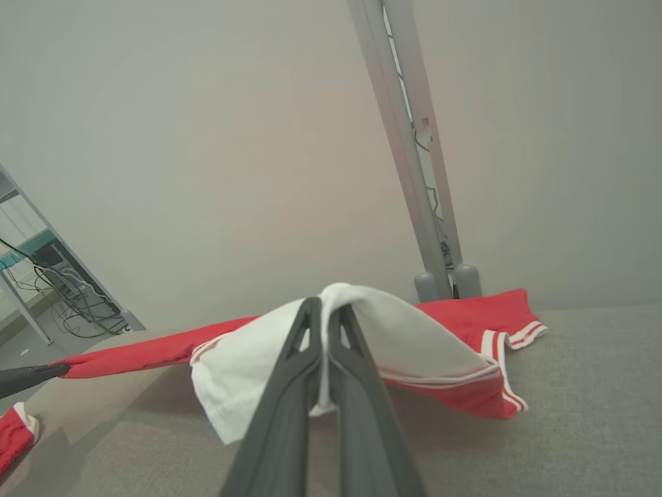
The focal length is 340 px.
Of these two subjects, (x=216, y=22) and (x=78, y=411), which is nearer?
(x=78, y=411)

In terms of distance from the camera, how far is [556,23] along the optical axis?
1.315ft

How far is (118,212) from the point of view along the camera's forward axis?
2.577ft

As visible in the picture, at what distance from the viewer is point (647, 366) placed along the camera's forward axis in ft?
0.761

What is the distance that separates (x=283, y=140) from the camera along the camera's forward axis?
57.9 cm

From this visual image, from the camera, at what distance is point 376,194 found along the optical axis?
1.899ft

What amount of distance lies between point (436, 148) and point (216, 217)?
0.447m

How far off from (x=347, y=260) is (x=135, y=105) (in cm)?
48.5

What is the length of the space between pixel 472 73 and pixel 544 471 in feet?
1.470

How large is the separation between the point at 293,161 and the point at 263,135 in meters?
0.065

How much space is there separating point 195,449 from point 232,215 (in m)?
0.482

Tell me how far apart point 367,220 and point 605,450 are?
1.512 ft

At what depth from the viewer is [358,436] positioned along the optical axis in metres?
0.059

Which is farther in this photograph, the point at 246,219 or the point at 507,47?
the point at 246,219

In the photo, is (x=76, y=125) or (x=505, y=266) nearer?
(x=505, y=266)

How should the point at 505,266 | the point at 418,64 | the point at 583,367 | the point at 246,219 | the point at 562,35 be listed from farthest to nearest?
the point at 246,219 > the point at 505,266 > the point at 418,64 > the point at 562,35 > the point at 583,367

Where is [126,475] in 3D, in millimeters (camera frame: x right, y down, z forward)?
(-189, 209, 287)

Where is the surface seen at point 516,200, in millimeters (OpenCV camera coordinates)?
(275, -71, 517)

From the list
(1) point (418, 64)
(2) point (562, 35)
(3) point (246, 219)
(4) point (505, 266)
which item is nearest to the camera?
(2) point (562, 35)

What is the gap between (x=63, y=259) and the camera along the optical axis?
4.586 feet

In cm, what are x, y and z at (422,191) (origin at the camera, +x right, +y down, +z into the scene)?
(14.6, -9.1, 55.8)

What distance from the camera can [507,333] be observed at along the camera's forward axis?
290mm

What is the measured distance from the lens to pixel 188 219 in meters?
0.732
